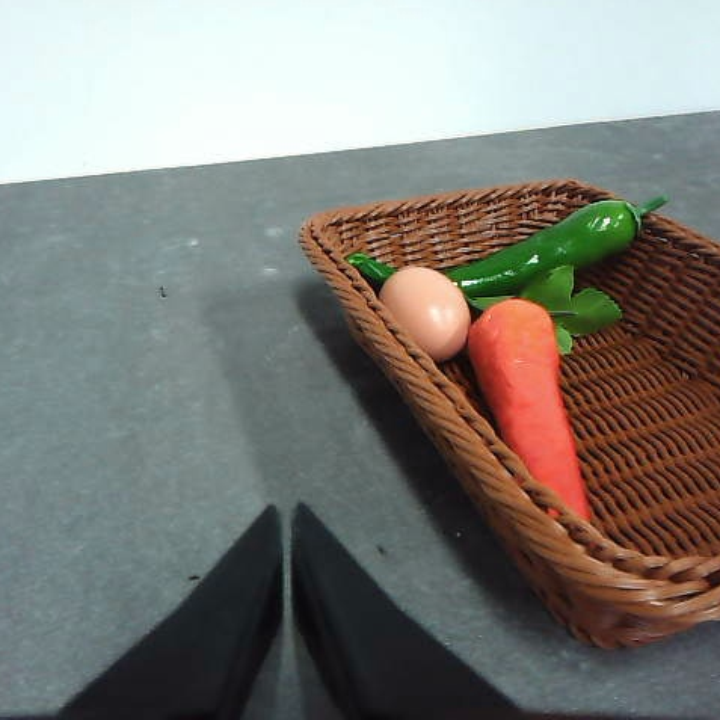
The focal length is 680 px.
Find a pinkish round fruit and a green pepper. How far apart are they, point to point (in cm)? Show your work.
Pinkish round fruit: at (424, 310), depth: about 34.1 cm
Green pepper: at (556, 249), depth: about 38.6 cm
Gap across the image: about 9.0 cm
Depth gap = 38.6 - 34.1 = 4.5 cm
Straight-line distance = sqrt(gap across the image^2 + depth gap^2) = sqrt(9.0^2 + 4.5^2) = 10.1 cm
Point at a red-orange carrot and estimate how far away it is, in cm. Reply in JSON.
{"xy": [529, 393], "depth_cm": 28.5}
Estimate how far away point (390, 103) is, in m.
0.711
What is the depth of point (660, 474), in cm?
28.5
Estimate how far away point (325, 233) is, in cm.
39.4
